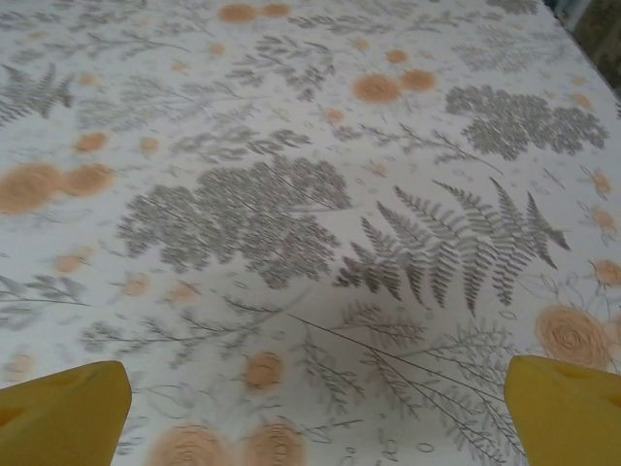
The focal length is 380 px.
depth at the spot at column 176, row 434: 18.4 cm.
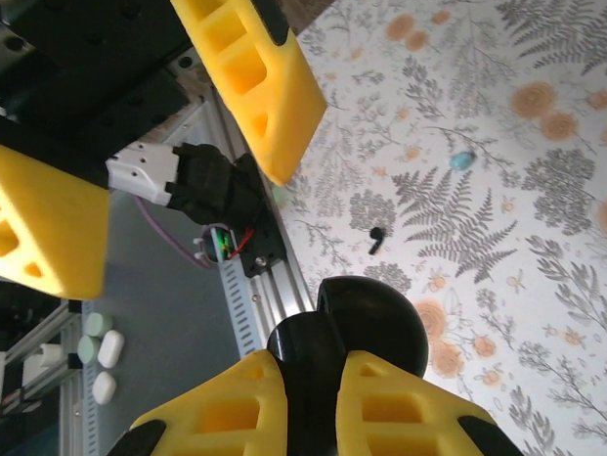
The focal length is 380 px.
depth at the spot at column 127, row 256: 74.5 cm.
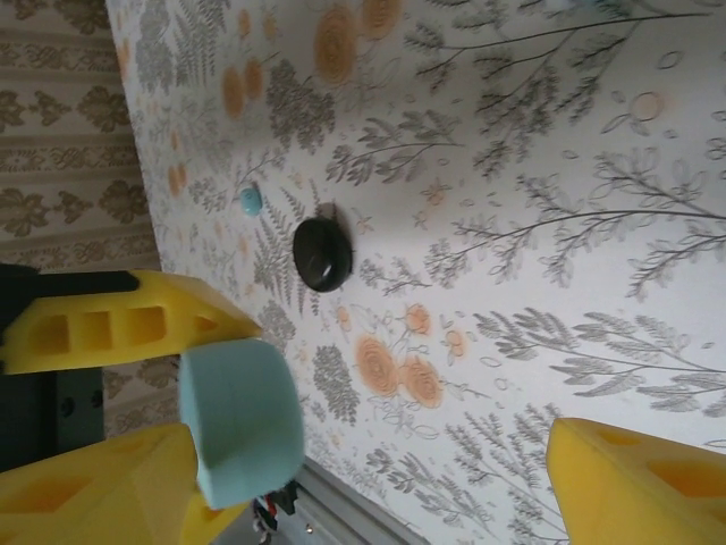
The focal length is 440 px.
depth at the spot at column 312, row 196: 30.3 cm.
